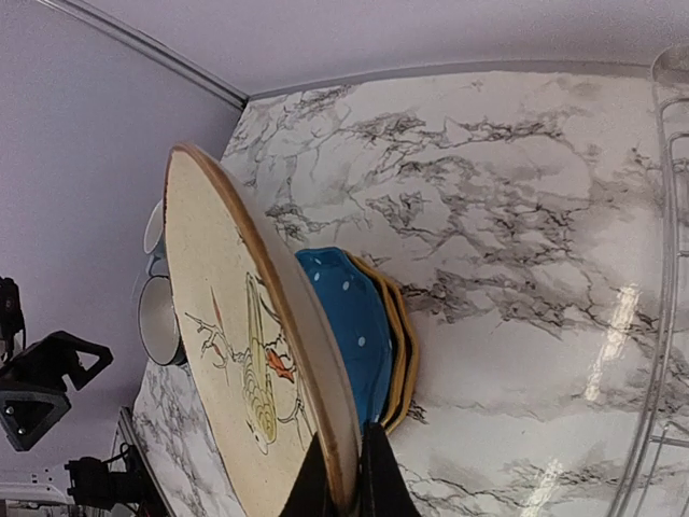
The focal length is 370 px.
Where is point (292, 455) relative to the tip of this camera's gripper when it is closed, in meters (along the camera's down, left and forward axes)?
(0.035, 0.020, 0.052)

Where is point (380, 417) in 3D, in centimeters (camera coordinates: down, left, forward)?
(11.1, -3.1, 23.9)

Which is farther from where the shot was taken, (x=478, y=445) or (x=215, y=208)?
(x=478, y=445)

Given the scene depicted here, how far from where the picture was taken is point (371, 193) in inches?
14.78

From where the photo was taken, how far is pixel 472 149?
30.9cm

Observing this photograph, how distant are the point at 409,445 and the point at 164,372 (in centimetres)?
49.0

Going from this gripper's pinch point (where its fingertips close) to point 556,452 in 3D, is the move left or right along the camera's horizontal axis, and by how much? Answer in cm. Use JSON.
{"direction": "right", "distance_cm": 14.5}

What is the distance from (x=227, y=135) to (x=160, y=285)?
1.364 ft

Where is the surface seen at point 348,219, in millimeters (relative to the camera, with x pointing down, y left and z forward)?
(-39, -13, 389)

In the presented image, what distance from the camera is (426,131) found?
349 mm

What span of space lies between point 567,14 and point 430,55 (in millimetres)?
172

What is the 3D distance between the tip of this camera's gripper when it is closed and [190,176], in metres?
0.11

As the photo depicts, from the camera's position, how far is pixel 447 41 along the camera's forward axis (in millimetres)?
331

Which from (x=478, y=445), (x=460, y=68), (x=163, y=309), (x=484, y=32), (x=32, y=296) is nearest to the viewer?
(x=478, y=445)

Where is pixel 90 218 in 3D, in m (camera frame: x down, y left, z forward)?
(-0.070, 0.453, 0.584)

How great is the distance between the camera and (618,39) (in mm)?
208

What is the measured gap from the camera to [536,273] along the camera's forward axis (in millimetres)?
243

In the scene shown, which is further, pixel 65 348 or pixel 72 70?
pixel 72 70

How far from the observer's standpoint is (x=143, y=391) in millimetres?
636

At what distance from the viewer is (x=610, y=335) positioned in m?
0.19

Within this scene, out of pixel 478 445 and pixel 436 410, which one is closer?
pixel 478 445

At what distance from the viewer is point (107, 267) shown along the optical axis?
0.62m

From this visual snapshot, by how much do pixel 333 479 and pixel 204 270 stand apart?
14.3 centimetres

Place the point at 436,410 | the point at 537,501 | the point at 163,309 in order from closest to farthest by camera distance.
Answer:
the point at 537,501
the point at 436,410
the point at 163,309

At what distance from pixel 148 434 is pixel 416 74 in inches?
28.66

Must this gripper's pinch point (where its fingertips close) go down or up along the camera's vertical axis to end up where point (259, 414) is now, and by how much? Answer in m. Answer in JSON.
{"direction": "down", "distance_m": 0.025}

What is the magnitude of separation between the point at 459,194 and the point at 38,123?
67.3 cm
